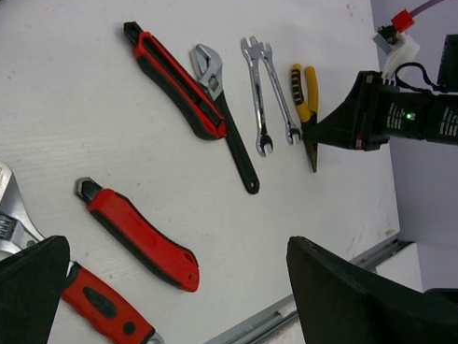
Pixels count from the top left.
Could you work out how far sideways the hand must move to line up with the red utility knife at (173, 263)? Left 1.2 centimeters.
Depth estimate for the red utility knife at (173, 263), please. 35.8 centimeters.
